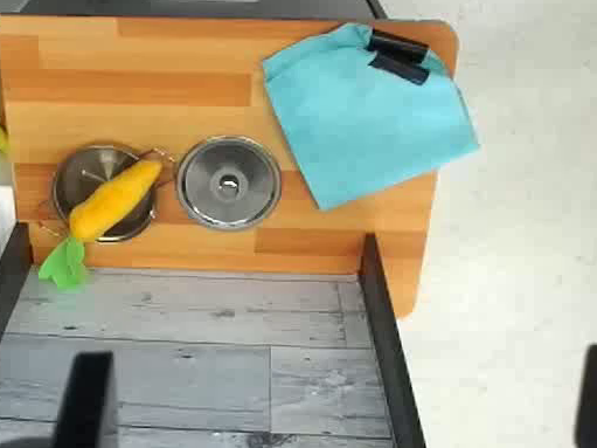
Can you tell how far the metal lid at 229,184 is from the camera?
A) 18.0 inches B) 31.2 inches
B
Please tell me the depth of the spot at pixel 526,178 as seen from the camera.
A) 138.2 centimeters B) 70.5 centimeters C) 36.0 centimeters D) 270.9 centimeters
A
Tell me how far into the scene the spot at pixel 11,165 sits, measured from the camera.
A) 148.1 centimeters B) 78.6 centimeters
B
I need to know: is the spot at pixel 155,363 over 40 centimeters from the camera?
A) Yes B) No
A
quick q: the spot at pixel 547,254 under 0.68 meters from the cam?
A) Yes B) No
B
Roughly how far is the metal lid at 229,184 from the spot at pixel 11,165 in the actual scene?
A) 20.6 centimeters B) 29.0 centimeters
A
